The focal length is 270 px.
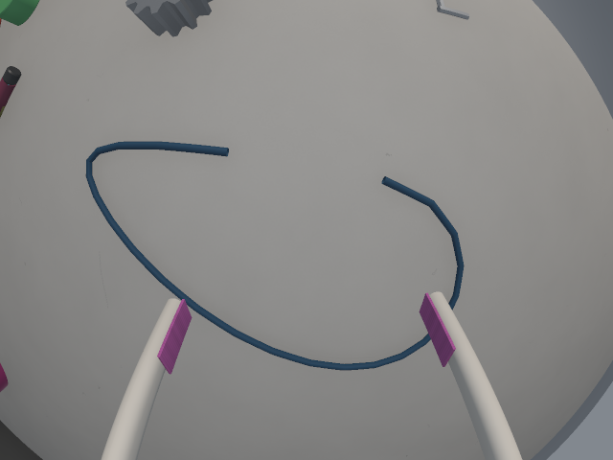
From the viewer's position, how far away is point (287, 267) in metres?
0.117

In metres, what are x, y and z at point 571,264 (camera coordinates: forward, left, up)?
(0.129, -0.194, -0.026)

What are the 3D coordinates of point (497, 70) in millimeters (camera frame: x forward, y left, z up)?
(102, -103, 86)

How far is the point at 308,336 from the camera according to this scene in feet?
0.409

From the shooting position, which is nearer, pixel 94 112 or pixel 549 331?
pixel 94 112

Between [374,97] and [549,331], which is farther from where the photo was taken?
[549,331]

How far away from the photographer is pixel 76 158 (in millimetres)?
101

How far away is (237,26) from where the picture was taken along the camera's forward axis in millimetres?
94

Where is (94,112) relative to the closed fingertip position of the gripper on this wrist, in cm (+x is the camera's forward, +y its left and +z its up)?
(0.7, 10.6, 8.6)

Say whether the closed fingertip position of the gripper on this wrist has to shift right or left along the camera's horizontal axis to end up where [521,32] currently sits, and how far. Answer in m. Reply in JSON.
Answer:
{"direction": "right", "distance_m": 0.133}

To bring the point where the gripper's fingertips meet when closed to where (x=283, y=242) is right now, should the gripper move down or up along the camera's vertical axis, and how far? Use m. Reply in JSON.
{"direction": "up", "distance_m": 0.022}

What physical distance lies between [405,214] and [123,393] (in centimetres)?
20.7

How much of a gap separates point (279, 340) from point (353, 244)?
0.059 meters

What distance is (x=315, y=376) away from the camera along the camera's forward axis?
13.0 cm

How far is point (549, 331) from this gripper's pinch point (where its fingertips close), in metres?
0.202

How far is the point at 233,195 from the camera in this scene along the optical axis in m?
0.110

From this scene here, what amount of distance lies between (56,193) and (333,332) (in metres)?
0.169

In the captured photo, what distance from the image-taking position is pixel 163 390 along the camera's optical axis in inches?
5.11

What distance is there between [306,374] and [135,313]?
0.318ft

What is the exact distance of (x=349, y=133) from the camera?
0.350ft

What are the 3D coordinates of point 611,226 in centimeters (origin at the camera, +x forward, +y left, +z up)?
(12.7, -26.8, 0.3)

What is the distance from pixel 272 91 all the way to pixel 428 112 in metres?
0.070

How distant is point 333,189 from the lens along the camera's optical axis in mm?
111

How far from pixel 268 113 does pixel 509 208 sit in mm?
131

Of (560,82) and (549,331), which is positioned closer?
(560,82)
